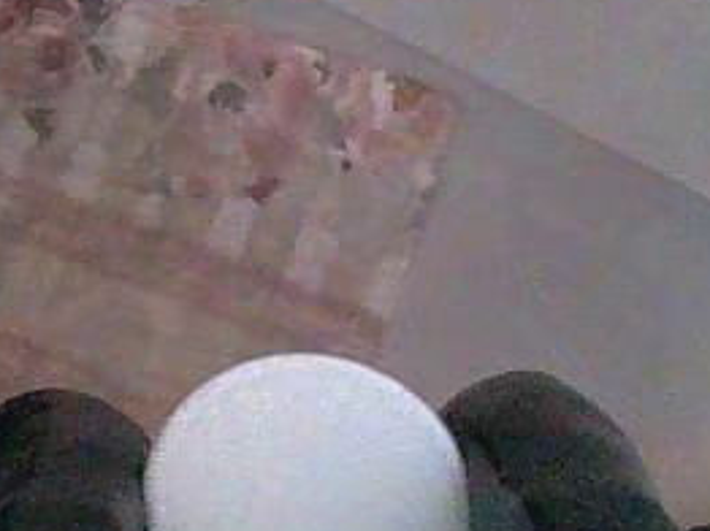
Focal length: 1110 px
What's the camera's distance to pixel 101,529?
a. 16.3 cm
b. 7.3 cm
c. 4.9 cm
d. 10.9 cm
b. 7.3 cm
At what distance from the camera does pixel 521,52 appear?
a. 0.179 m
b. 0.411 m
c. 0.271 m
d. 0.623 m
d. 0.623 m
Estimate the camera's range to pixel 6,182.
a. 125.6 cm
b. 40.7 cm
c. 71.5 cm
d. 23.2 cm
c. 71.5 cm
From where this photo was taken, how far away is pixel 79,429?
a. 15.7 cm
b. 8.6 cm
b. 8.6 cm
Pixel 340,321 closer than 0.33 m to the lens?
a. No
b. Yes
a. No
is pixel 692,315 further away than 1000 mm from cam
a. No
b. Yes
a. No
